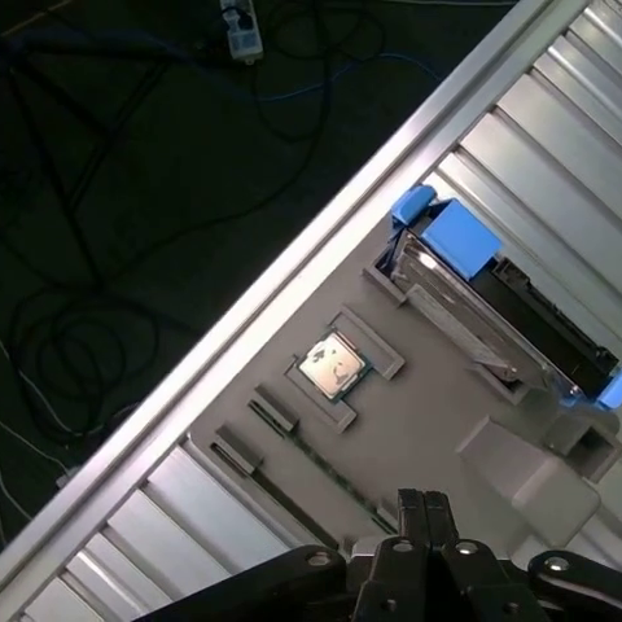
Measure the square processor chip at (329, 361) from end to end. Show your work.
True size: about 3.5 cm
Opposite edges: (314, 346), (352, 386)
Size in the image = sqrt((352 - 314)^2 + (386 - 346)^2) = 55 px
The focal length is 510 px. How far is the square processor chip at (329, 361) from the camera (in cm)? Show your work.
Depth = focal length * true size / size in the image = 510 * 3.5 / 55 = 32.5 cm
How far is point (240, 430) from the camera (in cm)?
33.9
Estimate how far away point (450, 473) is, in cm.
34.2
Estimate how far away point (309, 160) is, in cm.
114.4
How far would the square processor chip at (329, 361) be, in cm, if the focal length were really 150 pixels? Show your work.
Depth = focal length * true size / size in the image = 150 * 3.5 / 55 = 9.5 cm
